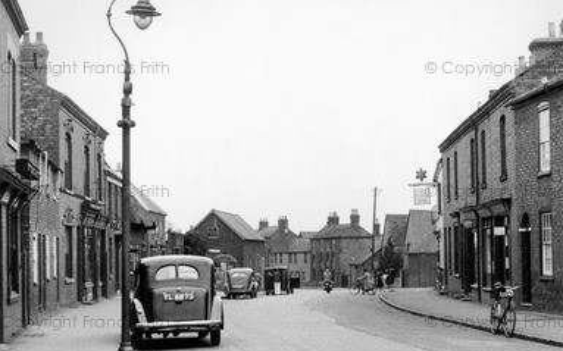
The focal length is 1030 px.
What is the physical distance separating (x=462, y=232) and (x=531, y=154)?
38.9 ft

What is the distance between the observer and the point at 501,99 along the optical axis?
1290 inches

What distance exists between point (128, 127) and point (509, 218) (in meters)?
21.3

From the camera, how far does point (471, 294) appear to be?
3962cm

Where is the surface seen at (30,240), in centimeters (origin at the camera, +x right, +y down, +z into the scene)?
(-654, 169, 2718)

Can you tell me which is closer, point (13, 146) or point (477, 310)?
point (13, 146)

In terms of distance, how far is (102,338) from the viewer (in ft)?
74.2

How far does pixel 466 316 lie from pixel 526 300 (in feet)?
9.92

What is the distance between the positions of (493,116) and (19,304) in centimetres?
1803

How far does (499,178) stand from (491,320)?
39.5 ft

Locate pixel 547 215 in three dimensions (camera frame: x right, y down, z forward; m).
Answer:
(7.40, 1.10, 28.47)

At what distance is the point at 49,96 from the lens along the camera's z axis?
3538 centimetres

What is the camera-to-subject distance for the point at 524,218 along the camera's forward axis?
3054cm

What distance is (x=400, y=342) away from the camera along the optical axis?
20269 millimetres

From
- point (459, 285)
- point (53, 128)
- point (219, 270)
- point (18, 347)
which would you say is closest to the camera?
point (18, 347)

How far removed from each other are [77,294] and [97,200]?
20.9 feet

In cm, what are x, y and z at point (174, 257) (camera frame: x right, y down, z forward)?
(-230, 177, 2229)

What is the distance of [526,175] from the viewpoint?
30.1 meters

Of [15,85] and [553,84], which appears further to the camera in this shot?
[553,84]

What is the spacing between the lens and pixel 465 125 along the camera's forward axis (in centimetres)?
4047

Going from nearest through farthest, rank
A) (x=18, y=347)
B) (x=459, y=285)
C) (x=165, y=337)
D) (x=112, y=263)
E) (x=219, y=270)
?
(x=18, y=347) < (x=165, y=337) < (x=459, y=285) < (x=112, y=263) < (x=219, y=270)

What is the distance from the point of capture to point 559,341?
1905cm

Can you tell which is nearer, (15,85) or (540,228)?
(15,85)
